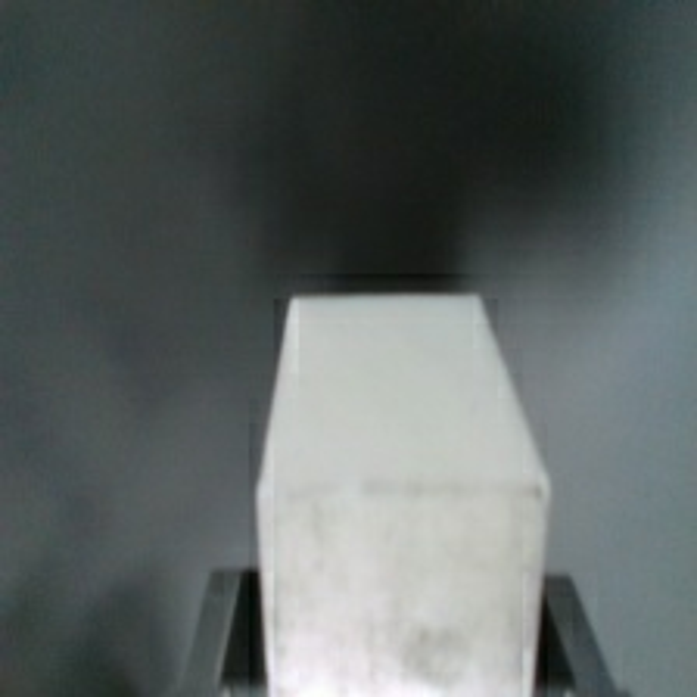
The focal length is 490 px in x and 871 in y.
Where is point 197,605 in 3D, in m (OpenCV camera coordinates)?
(-0.038, 0.036, 0.120)

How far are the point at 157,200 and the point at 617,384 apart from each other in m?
0.097

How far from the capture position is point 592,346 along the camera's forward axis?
10.4 centimetres

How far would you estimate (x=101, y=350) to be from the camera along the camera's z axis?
103mm

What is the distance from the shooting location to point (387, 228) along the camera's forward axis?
9.7 centimetres

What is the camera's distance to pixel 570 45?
0.291ft

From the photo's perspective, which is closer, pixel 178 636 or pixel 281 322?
pixel 281 322

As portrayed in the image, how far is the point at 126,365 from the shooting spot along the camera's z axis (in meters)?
0.104

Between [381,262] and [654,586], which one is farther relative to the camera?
[654,586]

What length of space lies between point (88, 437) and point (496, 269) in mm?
90

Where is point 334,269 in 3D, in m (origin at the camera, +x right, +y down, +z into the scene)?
(-0.004, -0.008, 0.099)

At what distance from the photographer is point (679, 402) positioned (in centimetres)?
10.7

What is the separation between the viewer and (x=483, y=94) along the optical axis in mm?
91

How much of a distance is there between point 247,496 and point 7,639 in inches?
2.62

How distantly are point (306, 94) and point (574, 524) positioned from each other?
82 millimetres

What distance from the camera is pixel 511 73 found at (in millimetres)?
90

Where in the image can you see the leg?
(399, 437)

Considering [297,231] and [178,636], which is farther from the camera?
[178,636]
